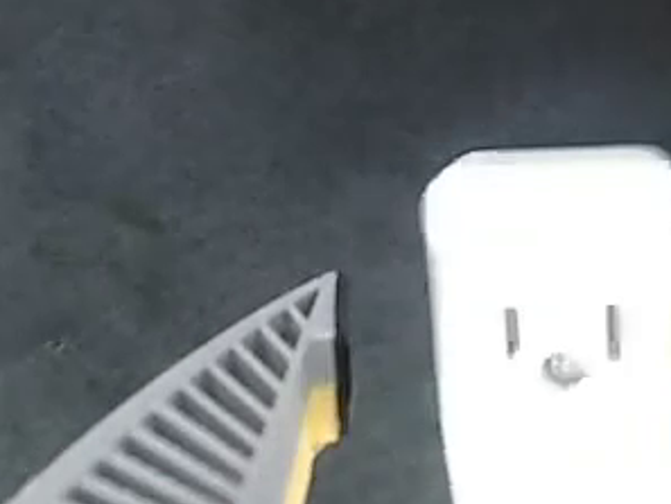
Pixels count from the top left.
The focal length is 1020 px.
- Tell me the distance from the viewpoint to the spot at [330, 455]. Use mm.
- ~156 mm.
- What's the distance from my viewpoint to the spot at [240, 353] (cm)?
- ~11.1 cm.
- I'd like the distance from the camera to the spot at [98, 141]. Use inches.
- ~6.0 in.
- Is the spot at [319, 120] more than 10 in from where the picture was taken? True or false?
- False.
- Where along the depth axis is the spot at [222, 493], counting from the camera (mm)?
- ~94 mm.
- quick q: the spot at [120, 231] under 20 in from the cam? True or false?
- True.
